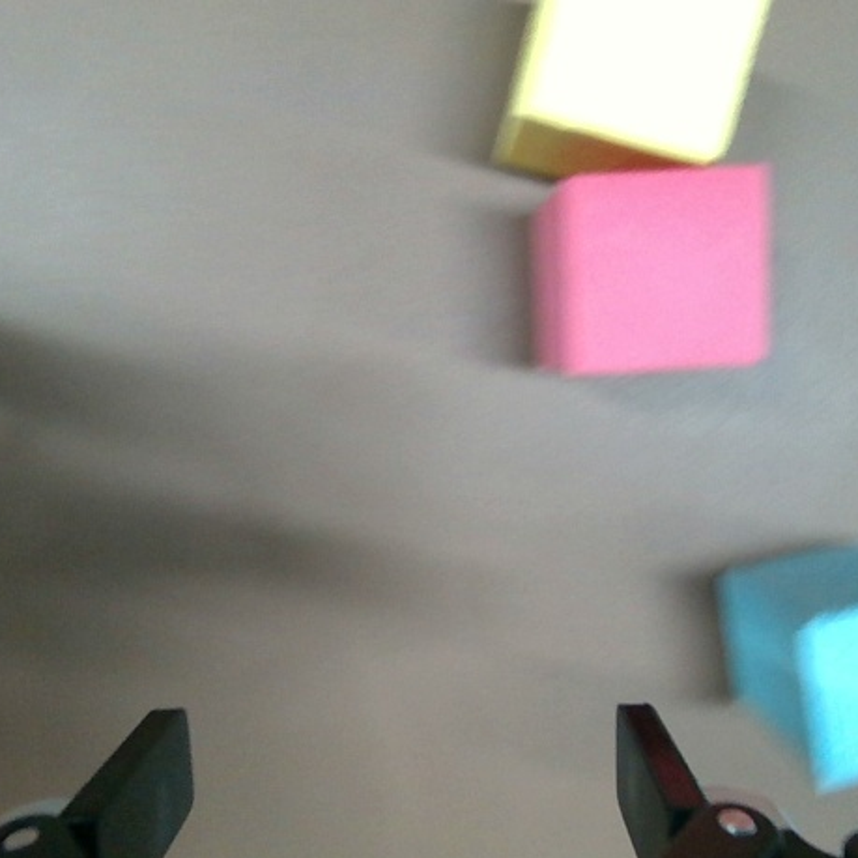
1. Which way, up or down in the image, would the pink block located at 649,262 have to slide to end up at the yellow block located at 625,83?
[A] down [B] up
[B]
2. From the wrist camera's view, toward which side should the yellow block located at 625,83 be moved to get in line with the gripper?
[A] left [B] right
[A]
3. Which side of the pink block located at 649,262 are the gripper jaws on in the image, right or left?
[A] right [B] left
[B]
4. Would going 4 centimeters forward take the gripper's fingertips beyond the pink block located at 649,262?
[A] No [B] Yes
[A]
